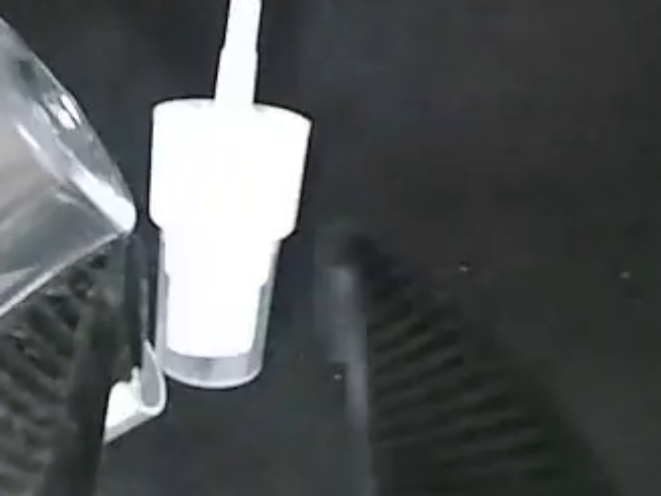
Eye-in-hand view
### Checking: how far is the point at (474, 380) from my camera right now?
Around 4.2 in

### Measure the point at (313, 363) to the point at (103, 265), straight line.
Around 1.9 in

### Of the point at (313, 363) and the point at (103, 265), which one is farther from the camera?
The point at (313, 363)

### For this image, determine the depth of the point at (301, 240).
Around 6.1 in

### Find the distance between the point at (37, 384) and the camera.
Around 4.0 in

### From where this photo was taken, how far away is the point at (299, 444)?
Around 6.5 in

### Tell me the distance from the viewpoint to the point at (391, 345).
Around 4.4 in

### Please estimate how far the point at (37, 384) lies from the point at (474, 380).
Around 1.9 in

